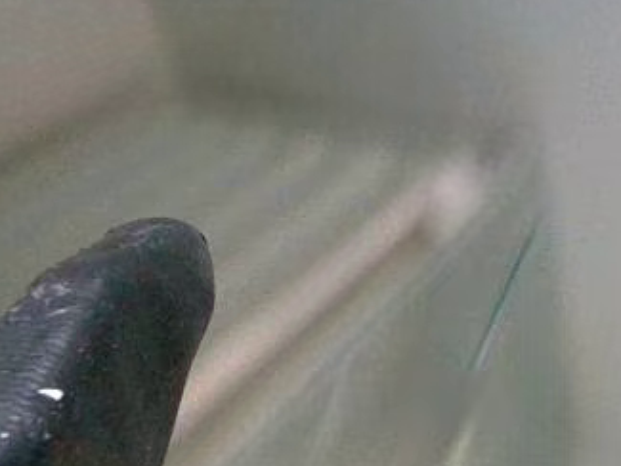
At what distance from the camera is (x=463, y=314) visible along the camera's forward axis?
30.0 cm

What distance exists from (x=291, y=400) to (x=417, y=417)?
87 mm

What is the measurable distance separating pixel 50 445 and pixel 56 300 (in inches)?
0.59

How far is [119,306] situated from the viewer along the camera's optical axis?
76 mm

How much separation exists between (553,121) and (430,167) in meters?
0.066

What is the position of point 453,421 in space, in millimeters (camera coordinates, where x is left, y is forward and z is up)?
(-61, 326, -81)

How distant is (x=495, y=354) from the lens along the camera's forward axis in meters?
0.337

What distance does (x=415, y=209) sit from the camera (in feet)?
0.837

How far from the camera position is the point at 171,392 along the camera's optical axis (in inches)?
3.56

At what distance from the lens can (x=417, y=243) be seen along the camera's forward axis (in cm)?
25.9

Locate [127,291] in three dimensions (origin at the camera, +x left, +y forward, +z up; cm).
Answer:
(1.8, 7.8, -0.6)

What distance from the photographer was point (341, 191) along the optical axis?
26.1 centimetres

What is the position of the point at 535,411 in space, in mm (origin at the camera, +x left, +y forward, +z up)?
(-117, 392, -94)

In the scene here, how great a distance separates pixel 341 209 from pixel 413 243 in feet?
0.091

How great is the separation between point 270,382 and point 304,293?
27 millimetres

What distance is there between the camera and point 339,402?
9.92 inches

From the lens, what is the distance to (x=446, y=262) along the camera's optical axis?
0.911 ft
